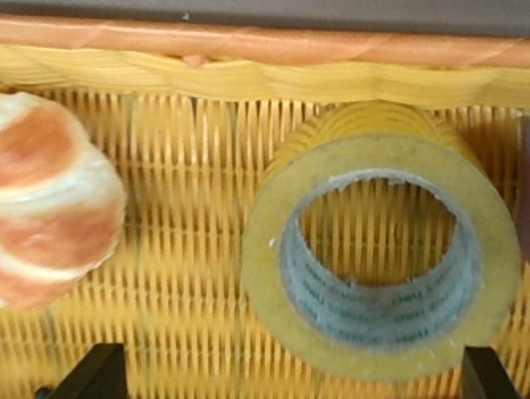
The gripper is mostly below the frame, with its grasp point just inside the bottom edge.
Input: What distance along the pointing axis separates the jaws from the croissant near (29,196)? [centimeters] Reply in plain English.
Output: 8.0 cm.
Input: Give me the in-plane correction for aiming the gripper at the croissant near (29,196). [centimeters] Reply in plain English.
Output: Slide 10.9 cm to the left and 3.8 cm up.
